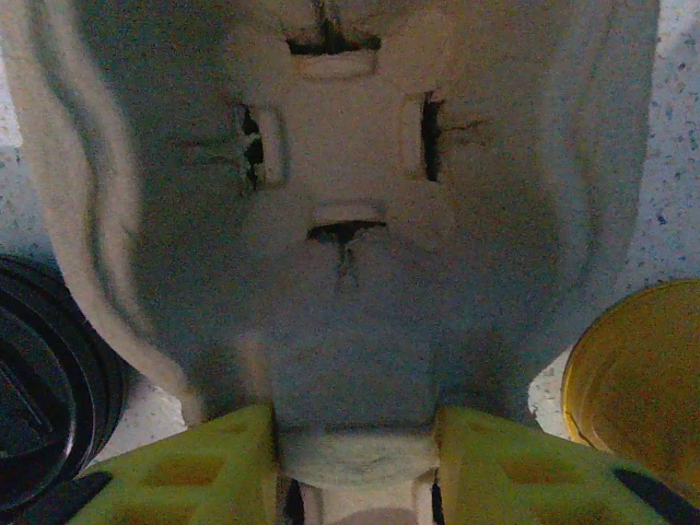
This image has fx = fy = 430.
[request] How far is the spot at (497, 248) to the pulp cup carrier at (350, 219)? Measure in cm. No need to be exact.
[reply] 4 centimetres
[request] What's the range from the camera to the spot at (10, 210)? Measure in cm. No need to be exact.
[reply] 16 centimetres
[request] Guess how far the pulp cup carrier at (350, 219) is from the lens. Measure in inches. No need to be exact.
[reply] 4 inches
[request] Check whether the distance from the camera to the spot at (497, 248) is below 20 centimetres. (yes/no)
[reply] yes
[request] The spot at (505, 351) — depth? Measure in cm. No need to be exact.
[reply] 8 centimetres
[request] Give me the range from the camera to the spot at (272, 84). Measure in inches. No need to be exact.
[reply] 4 inches
